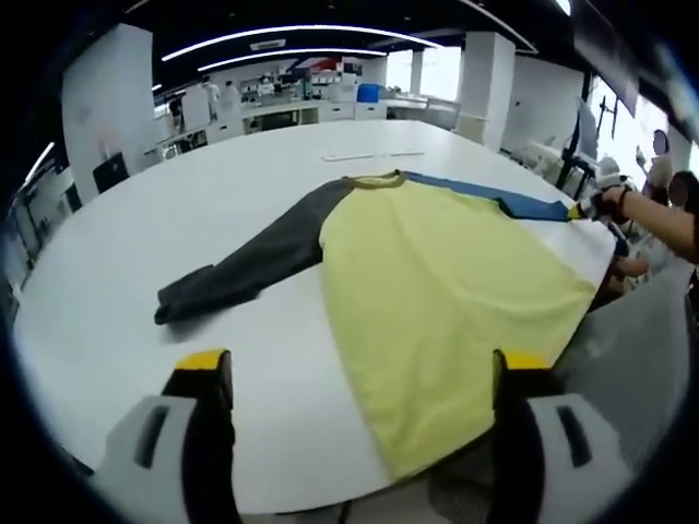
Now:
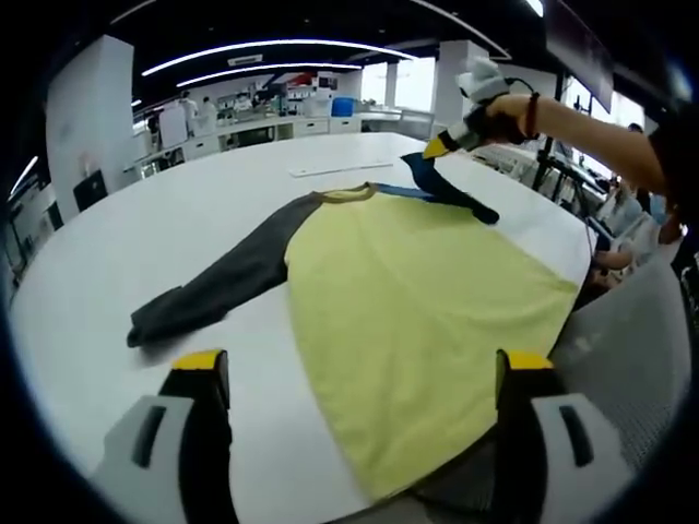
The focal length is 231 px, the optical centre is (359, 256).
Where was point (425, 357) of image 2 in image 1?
[451, 342]
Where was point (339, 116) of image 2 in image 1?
[364, 102]
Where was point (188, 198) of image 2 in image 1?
[215, 178]
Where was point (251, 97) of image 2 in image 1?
[275, 81]
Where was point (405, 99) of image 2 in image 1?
[431, 88]
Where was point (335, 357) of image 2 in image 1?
[368, 338]
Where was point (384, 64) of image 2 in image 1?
[410, 52]
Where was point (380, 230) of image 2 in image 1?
[411, 218]
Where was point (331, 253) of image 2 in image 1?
[364, 238]
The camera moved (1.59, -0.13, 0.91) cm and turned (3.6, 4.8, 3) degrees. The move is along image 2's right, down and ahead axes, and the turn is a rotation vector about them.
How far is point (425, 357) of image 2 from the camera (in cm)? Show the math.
Match in image 1: (451, 342)
Lens distortion: too large to triangulate
Depth ≈ 18.5 cm
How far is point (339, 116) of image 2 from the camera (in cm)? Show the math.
Match in image 1: (364, 102)
Lens distortion: too large to triangulate
Depth ≈ 237.1 cm
